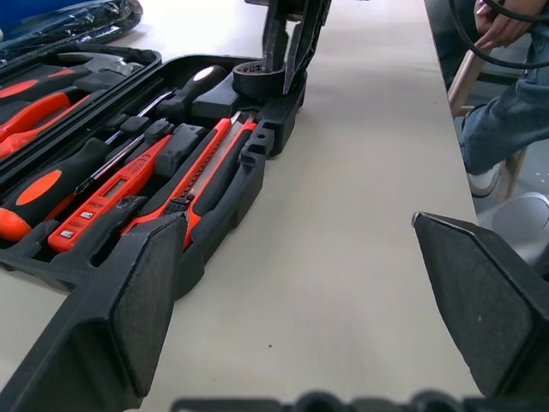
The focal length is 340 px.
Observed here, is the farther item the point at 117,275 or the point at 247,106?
the point at 247,106

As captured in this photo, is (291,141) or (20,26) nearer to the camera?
(291,141)

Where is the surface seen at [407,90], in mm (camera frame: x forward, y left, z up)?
(319, -126, 110)

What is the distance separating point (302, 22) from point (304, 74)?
0.043m

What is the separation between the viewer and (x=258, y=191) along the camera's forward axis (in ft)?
0.697

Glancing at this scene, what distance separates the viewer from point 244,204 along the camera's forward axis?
20.0cm

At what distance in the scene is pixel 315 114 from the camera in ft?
0.979

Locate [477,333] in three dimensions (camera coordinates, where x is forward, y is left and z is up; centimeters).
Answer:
(7.3, -4.4, -2.7)

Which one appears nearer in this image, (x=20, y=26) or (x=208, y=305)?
(x=208, y=305)

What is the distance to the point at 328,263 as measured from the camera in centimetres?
18.5

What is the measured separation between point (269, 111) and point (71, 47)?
0.263m

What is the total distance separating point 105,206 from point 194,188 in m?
0.049

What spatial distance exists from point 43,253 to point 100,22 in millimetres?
372

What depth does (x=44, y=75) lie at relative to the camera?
0.325 meters

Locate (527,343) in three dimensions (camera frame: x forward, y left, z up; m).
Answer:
(0.060, -0.046, -0.025)

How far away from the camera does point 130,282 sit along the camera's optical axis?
6.5cm

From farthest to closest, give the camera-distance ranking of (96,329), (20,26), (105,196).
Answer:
(20,26)
(105,196)
(96,329)

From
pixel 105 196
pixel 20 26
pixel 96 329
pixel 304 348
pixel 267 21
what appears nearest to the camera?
pixel 96 329

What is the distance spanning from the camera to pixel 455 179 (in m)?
0.229

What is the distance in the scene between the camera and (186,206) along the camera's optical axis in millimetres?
187

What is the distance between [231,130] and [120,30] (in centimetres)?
31.5

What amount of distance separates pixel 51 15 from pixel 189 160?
372 millimetres

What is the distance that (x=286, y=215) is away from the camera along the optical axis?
21.6 centimetres
